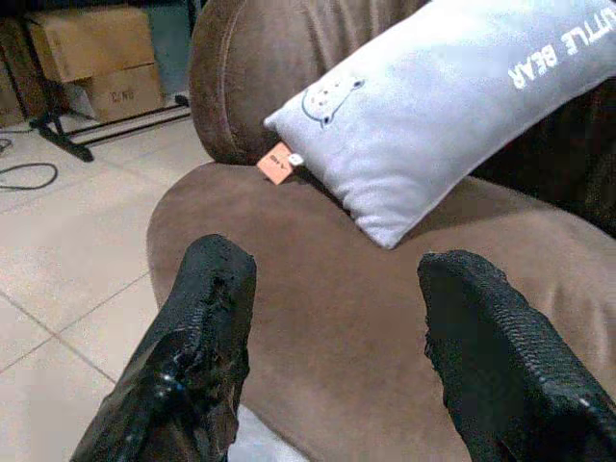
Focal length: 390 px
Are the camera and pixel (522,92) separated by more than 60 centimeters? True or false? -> False
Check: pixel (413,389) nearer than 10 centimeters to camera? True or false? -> False
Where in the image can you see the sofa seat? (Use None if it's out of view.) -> (317,280)
